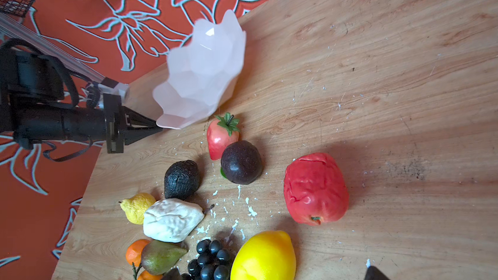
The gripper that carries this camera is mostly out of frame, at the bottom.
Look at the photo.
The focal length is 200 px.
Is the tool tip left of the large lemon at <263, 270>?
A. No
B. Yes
A. No
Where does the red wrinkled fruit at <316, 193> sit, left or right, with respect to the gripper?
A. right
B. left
A. right
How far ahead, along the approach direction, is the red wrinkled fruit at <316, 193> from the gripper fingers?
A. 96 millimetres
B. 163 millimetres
A. 96 millimetres
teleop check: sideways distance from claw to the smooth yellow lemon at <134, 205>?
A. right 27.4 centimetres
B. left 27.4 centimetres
B. left 27.4 centimetres
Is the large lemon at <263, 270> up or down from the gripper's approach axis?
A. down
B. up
A. down
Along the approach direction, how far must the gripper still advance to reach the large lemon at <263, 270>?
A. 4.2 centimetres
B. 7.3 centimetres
B. 7.3 centimetres
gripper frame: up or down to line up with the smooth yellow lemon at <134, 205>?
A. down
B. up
A. down
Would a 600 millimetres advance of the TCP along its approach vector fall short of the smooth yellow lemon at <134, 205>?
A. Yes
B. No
B. No
